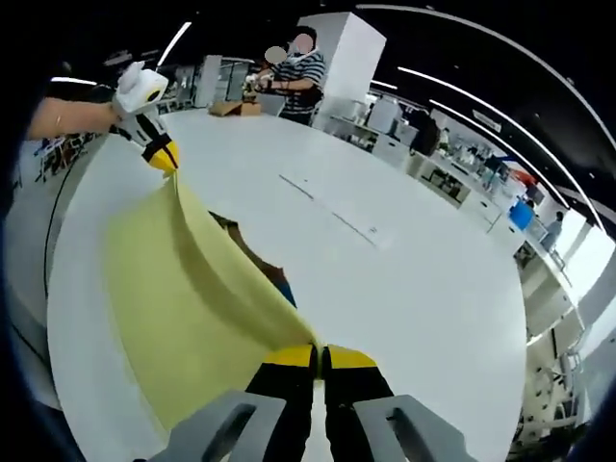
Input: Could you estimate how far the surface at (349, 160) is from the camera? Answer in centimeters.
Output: 69.6 centimeters
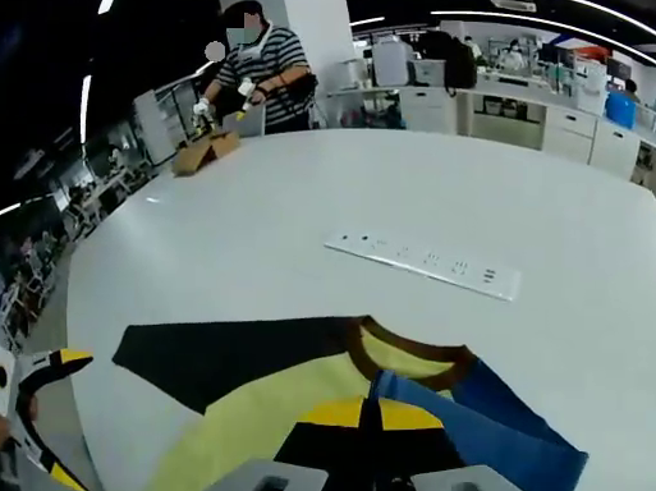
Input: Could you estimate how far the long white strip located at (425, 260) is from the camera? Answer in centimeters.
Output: 36.7 centimeters
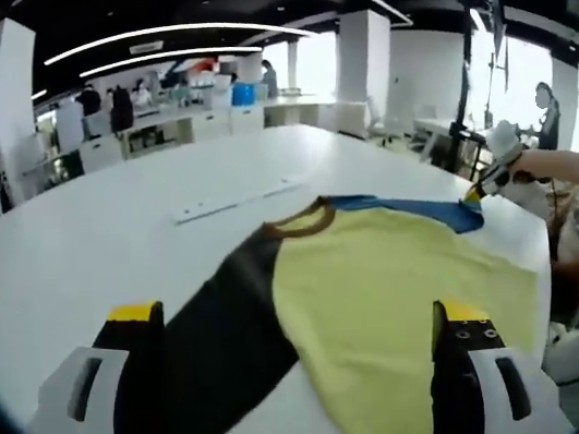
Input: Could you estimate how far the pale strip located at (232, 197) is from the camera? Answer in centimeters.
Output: 46.4 centimeters
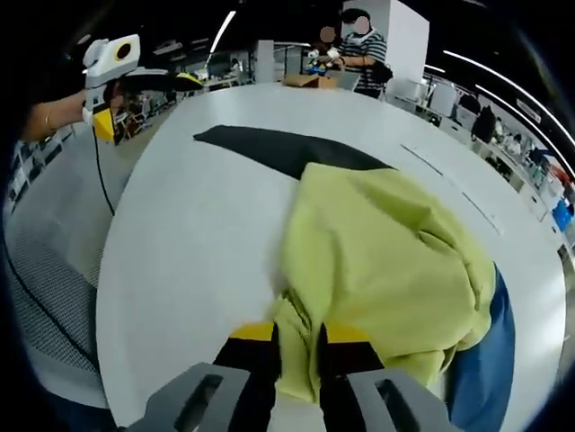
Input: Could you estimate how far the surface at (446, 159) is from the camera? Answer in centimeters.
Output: 34.0 centimeters
